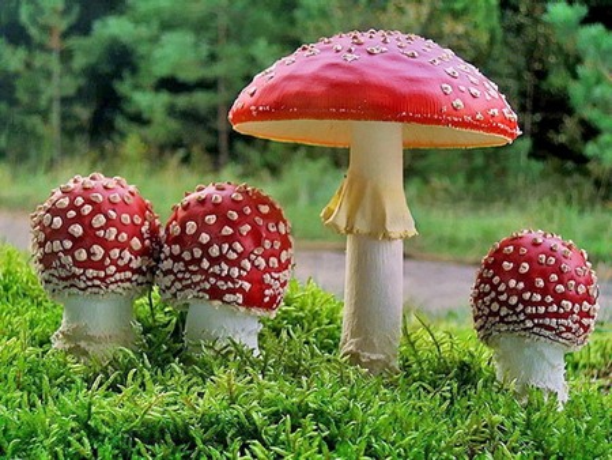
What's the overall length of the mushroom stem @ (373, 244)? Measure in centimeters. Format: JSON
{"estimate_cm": 10.8}

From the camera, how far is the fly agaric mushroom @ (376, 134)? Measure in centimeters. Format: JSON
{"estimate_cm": 57.3}

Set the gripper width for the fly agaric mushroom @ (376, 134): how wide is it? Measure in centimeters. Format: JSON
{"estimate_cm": 11.0}

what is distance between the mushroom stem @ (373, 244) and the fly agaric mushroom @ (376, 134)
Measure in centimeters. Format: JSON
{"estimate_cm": 4.9}

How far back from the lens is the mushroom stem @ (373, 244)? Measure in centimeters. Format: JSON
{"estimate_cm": 58.7}

